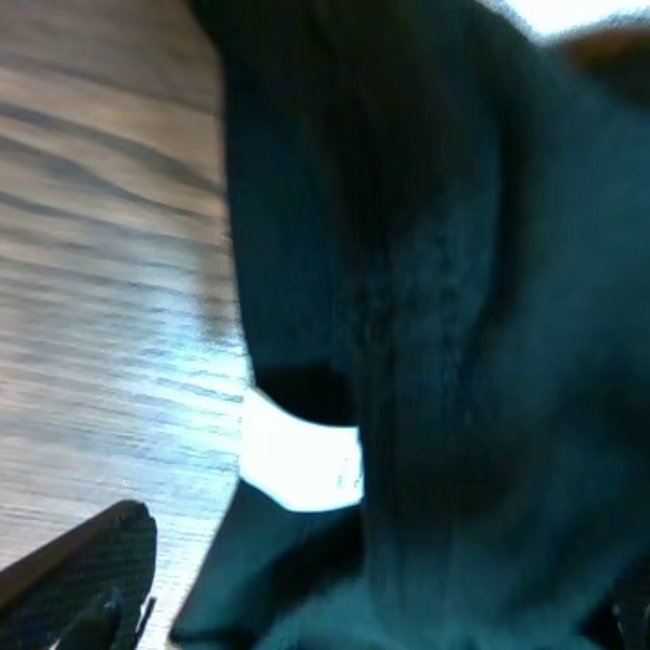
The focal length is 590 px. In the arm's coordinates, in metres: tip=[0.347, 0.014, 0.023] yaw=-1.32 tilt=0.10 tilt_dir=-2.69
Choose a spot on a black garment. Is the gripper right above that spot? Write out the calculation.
Black garment: pixel (622, 295)
Spot straight below the gripper: (381, 416)
Offset right in the image ≈ 0.041 m
Offset up in the image ≈ 0.031 m
Image right, in the arm's axes = (cos(yaw), sin(yaw)) = (cos(-1.32), sin(-1.32)) = (0.248, -0.969)
Image up, in the arm's axes = (-sin(yaw), cos(yaw)) = (0.969, 0.248)
Move = offset right × image right + offset up × image up = 0.041 × (0.248, -0.969) + 0.031 × (0.969, 0.248) = (0.040, -0.032) m
Target = tip + move = (0.347, 0.014) + (0.040, -0.032) = (0.387, -0.018) m
Length of the move = √(0.040² + (-0.032)²) = 0.051 m
Lined up (within 0.02 m)? 0.051 ≥ 0.02, so no
